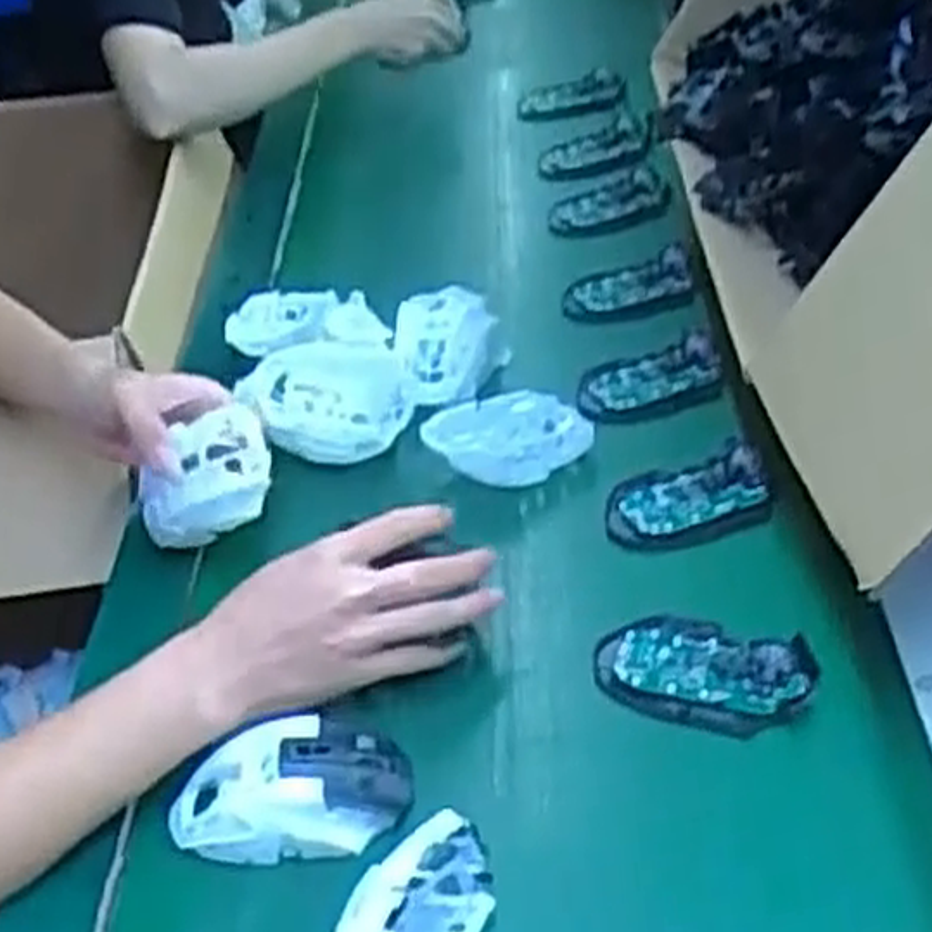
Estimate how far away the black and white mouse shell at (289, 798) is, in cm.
66.1
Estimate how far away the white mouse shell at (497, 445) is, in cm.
89.1
